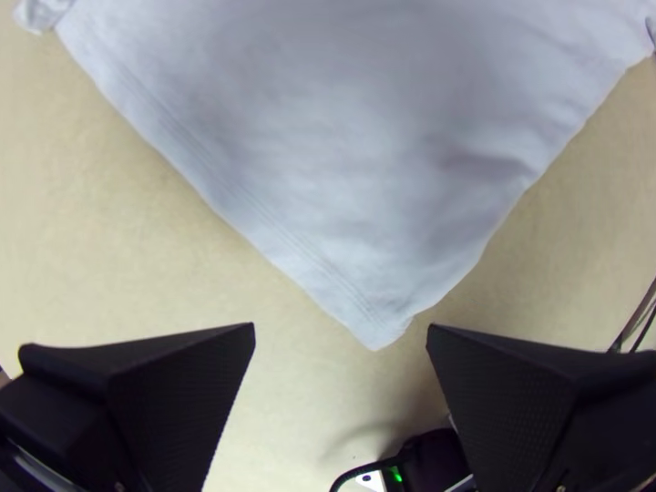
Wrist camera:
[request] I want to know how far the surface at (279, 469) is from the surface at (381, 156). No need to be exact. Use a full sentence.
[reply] In the real scene, the surface at (279, 469) and the surface at (381, 156) are separated by 22 cm, point to point.
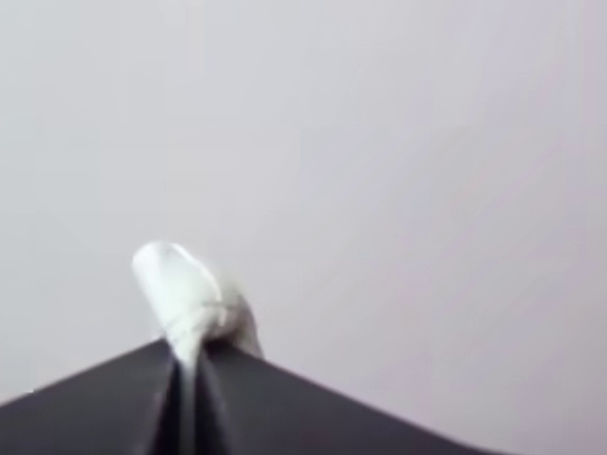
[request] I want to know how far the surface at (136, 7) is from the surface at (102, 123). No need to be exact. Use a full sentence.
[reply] In the real scene, the surface at (136, 7) and the surface at (102, 123) are separated by 11 cm, point to point.
